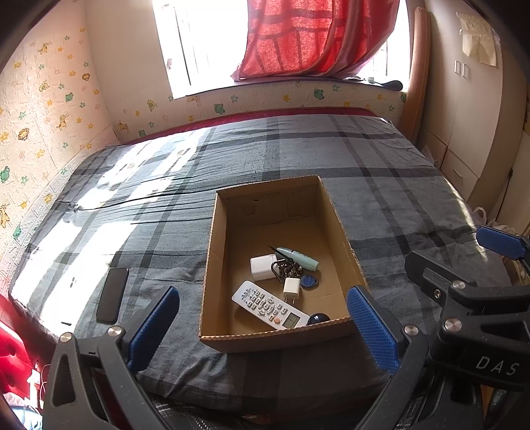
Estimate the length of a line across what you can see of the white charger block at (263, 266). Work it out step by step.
True size ~ 4.5 cm
Opposite edges: (262, 255), (266, 278)
Apparent size = sqrt((266 - 262)**2 + (278 - 255)**2) = 23 px
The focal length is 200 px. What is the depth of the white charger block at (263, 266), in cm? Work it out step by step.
Distance from the camera = focal length * true size / apparent size = 200 * 4.5 / 23 = 39.1 cm
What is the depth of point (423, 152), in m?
1.17
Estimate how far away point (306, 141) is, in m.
0.76
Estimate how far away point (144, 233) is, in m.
0.52
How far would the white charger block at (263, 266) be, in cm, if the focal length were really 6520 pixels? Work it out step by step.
Distance from the camera = focal length * true size / apparent size = 6520 * 4.5 / 23 = 1275.7 cm
